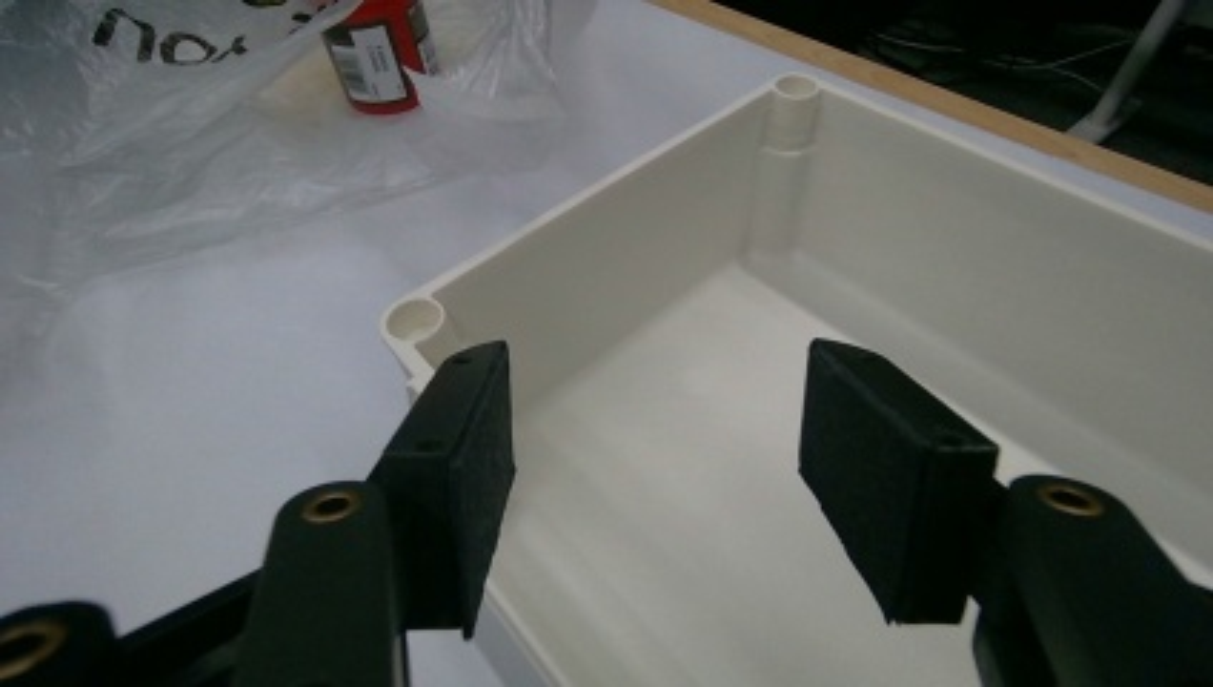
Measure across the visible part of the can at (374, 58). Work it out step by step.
Physical span ≈ 5.8 cm
Edges: (337, 68), (431, 44)
Apparent span = √((431 − 337)² + (68 − 44)²) = 97 px
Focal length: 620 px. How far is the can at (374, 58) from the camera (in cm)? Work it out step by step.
Distance from the camera = focal length × physical span / apparent span = 620 × 5.8 / 97 = 37.1 cm
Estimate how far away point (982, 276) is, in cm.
23.1
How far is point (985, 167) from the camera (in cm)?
21.3
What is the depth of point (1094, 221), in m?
0.195
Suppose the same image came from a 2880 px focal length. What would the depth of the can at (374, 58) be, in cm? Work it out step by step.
Distance from the camera = focal length × physical span / apparent span = 2880 × 5.8 / 97 = 172.2 cm
